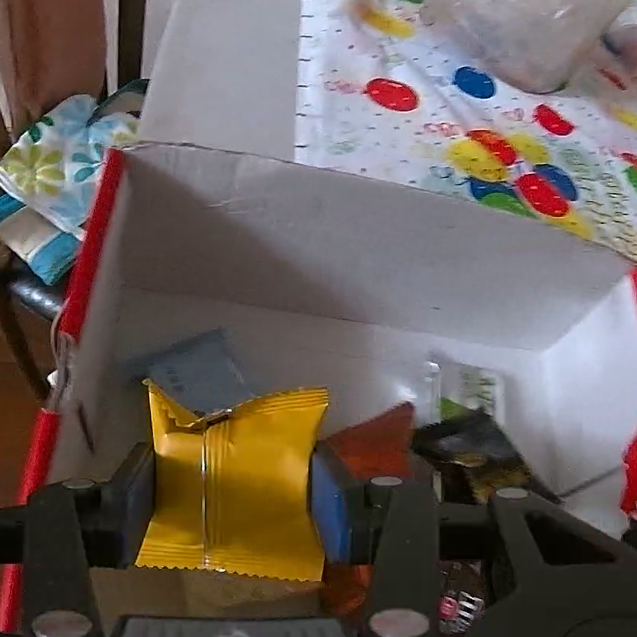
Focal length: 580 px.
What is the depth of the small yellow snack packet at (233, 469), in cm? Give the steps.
True size ~ 4.2 cm
Edges: (229, 572), (236, 407)
Size in pixels = sqrt((236 - 229)**2 + (572 - 407)**2) = 165 px
Distance from the camera = focal length * true size / size in pixels = 580 * 4.2 / 165 = 14.8 cm
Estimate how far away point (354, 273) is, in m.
0.296
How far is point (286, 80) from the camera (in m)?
0.442
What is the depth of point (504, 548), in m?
0.073
